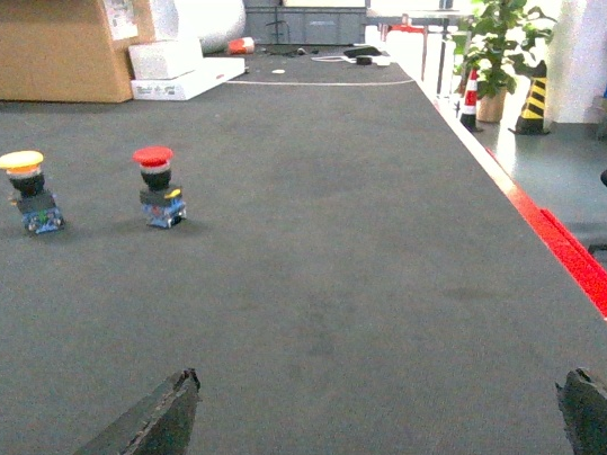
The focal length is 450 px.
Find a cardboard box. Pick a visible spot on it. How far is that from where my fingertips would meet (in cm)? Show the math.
Where the fingertips would meet: at (375, 381), depth ≈ 10.1 cm
Cardboard box: at (161, 59), depth ≈ 110.8 cm
Ahead = object depth - fingertip depth = 110.8 - 10.1 = 100.7 cm
Right of the fingertips ≈ -43.6 cm
Down from the fingertips ≈ -56.5 cm
Straight-line distance = sqrt(ahead^2 + right^2 + down^2) = sqrt(100.7^2 + (-43.6)^2 + (-56.5)^2) = 123.4 cm
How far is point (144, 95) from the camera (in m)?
1.15
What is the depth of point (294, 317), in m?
0.35
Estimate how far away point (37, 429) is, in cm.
26.6
